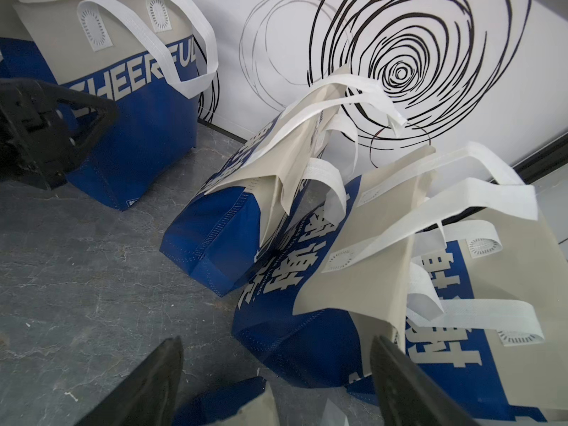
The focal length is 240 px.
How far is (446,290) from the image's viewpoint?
284mm

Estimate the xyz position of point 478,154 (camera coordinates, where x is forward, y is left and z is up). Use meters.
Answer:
(0.185, -0.147, 0.042)

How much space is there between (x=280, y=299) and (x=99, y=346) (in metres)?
0.237

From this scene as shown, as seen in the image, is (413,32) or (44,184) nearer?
(44,184)

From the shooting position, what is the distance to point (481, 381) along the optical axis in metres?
0.223

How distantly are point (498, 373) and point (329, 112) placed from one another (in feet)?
0.883

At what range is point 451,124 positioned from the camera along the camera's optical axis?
0.466 meters

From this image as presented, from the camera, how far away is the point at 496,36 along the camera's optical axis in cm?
36.3

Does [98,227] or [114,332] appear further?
[98,227]

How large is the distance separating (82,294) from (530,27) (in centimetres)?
69.8

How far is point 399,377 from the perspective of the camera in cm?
7.7

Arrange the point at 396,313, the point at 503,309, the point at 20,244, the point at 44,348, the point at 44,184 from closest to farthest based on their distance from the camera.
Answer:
the point at 396,313 → the point at 44,184 → the point at 503,309 → the point at 44,348 → the point at 20,244

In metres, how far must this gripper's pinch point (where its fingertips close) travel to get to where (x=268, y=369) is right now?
0.279

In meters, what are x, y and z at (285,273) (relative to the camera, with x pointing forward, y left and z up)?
(0.243, -0.001, -0.058)

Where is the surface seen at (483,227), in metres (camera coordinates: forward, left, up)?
(0.274, -0.223, -0.015)

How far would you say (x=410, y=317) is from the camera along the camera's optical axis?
10.18 inches

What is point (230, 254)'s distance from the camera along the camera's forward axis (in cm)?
27.9

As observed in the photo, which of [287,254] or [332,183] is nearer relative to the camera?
[332,183]

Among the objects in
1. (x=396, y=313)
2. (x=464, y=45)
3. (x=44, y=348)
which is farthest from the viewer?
(x=464, y=45)

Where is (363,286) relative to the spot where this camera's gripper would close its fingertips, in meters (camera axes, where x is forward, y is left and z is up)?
(0.057, -0.052, 0.007)

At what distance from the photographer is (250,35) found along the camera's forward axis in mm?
426

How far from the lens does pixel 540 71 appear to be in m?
0.382

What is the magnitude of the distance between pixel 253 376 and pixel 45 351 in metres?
0.239

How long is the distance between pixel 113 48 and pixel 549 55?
587mm

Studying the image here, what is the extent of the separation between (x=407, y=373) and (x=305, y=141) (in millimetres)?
150

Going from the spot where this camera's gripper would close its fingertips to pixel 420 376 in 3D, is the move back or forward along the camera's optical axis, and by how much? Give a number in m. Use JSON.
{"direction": "back", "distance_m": 0.023}

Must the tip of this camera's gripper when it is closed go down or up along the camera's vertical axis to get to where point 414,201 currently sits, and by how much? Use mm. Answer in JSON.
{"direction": "up", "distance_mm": 58}
